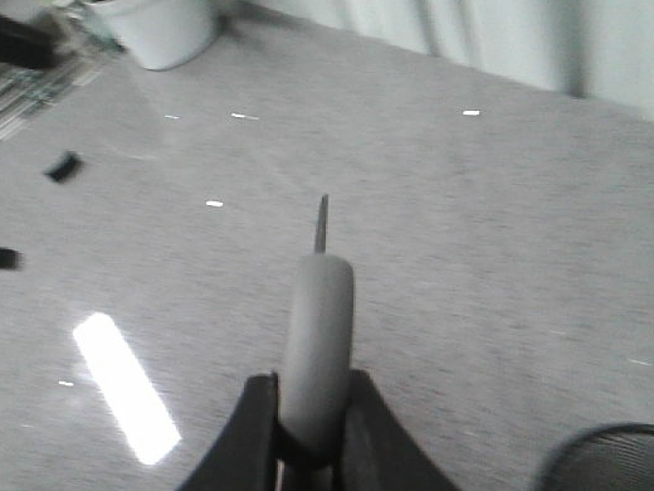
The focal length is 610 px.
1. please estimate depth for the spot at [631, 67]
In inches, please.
It's about 21.8 in away.
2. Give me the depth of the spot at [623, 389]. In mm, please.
It's 390 mm away.
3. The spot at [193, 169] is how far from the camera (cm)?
The depth is 74.5 cm.
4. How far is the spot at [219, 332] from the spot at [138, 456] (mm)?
Somewhere around 120 mm.
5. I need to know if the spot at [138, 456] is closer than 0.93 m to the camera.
Yes.
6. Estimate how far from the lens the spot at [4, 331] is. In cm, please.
The depth is 65.7 cm.
